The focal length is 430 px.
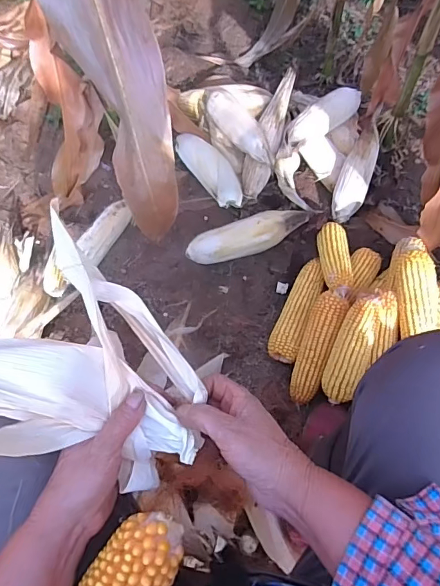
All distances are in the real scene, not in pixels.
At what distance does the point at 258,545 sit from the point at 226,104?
909 millimetres

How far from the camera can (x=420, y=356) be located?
40.4 centimetres

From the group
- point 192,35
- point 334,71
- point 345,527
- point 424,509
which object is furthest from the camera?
point 192,35

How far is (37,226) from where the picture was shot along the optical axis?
3.742ft

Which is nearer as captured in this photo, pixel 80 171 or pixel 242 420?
pixel 242 420

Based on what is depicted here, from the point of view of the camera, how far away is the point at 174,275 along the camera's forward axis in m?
0.940

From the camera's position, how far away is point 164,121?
19.08 inches

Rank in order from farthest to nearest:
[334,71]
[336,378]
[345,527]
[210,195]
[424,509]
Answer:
[334,71]
[210,195]
[336,378]
[424,509]
[345,527]

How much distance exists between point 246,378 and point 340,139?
1.977 feet

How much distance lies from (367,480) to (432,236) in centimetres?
53.2

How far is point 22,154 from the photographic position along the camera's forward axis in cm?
129.2

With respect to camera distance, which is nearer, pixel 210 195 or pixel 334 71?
pixel 210 195

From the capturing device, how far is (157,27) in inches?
54.93

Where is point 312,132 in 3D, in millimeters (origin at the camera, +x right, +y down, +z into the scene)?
(215, -376, 992)

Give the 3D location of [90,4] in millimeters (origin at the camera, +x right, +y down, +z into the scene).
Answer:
(-128, -286, 421)

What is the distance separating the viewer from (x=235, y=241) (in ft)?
2.891

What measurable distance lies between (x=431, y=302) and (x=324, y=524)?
507mm

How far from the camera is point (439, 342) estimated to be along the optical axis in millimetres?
403

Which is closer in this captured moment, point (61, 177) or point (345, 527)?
point (345, 527)

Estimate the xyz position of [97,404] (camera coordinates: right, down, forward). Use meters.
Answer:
(-0.104, 0.095, 0.362)

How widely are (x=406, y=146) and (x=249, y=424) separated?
36.93 inches

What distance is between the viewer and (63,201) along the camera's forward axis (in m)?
1.100

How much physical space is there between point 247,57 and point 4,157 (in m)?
0.801
